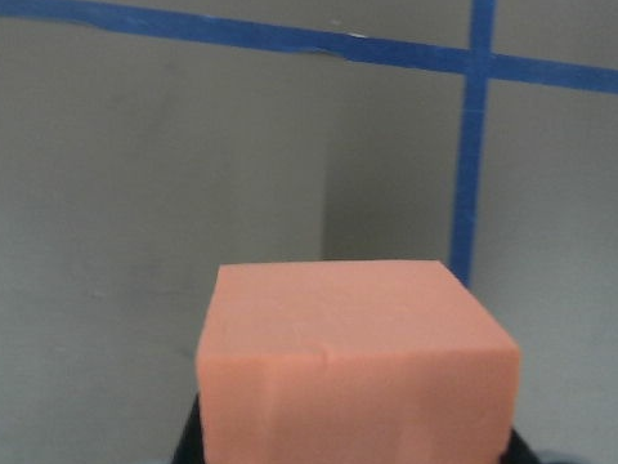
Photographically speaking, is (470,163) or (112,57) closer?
(112,57)

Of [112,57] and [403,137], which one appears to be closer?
[112,57]

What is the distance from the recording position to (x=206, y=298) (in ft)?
0.759

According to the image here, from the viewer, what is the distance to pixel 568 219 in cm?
25.1

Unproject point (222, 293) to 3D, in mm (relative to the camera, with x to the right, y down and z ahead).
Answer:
(-21, 15, 145)

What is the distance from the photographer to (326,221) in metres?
0.235

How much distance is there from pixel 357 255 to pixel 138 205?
0.285 feet

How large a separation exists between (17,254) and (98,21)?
0.297ft

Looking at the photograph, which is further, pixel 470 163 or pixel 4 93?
pixel 470 163

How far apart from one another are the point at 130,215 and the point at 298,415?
0.433ft

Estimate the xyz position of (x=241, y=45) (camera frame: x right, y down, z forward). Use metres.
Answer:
(-0.025, -0.070, 0.221)

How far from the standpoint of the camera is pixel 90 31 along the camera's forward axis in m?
0.212

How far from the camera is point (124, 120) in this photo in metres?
0.218

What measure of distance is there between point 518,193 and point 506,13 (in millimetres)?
73

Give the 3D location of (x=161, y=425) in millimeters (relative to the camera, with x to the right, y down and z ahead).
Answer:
(-57, 75, 235)

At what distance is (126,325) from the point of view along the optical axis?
22.8 centimetres

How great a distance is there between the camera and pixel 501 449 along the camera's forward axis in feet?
0.396

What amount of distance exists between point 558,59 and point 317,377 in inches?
7.45

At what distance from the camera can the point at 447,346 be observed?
0.391ft

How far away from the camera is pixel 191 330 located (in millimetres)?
232

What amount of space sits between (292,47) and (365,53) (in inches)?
1.11
